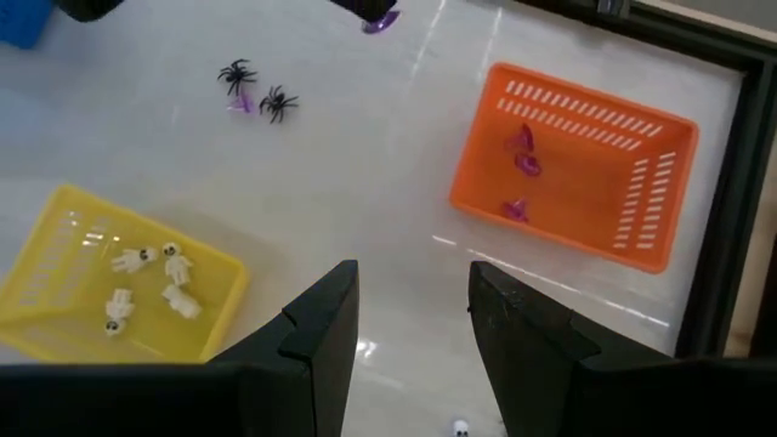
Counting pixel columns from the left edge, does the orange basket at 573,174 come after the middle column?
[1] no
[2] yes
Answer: 2
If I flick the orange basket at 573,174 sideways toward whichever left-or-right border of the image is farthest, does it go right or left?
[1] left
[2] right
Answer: 1
